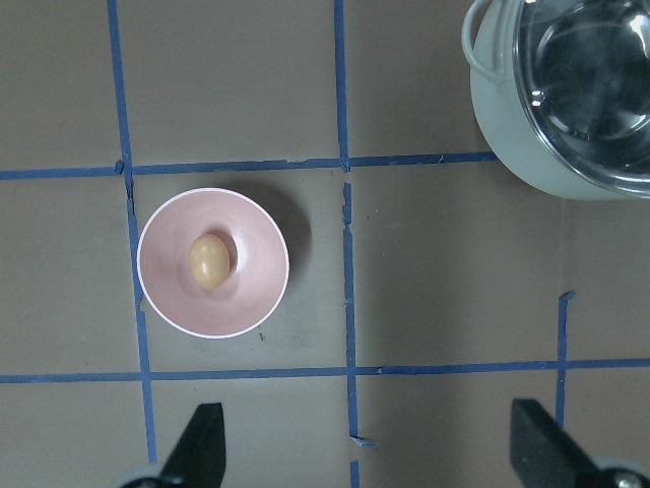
[INFO] alignment offset from the gripper axis to the lid @ column 581, row 50: right: 22.5 centimeters, then up: 20.9 centimeters
[INFO] range to the egg @ column 208, row 253 from gripper tips: 35.7 centimeters
[INFO] the lid @ column 581, row 50 forward offset from the jaw tips along the approach axis: 31.2 centimeters
